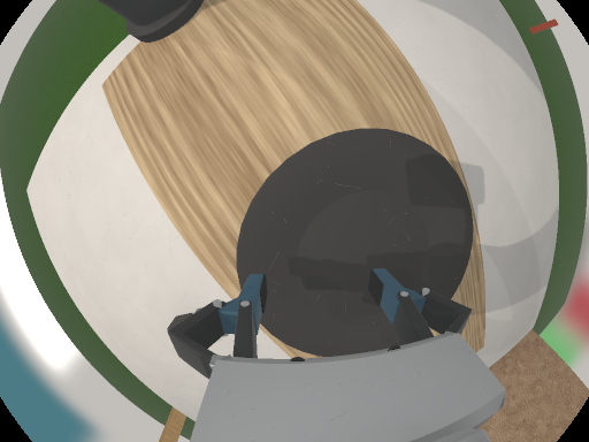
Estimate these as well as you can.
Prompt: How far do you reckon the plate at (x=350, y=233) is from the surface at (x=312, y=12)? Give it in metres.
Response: roughly 0.205 meters

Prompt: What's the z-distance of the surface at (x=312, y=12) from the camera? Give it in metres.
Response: I'd say 0.125 meters.

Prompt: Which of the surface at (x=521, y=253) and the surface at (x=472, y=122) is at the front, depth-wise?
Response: The surface at (x=472, y=122).

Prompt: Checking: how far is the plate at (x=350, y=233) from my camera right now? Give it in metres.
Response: It's about 0.175 meters away.

